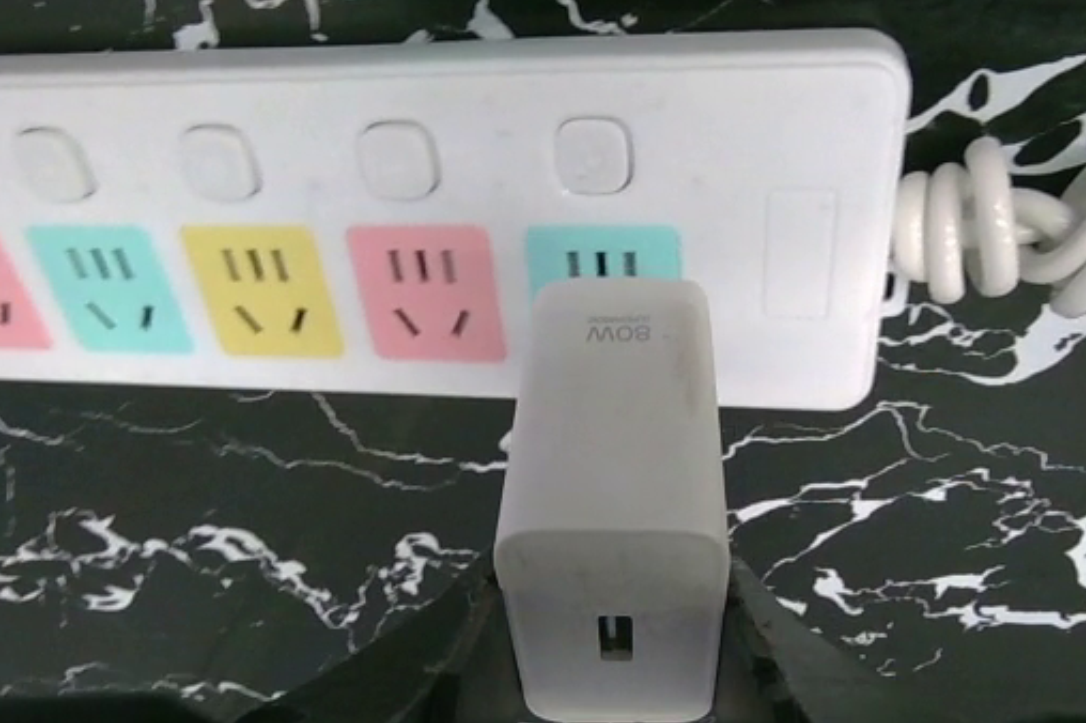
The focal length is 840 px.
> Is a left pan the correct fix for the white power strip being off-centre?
yes
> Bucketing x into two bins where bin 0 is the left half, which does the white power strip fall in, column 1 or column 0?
column 0
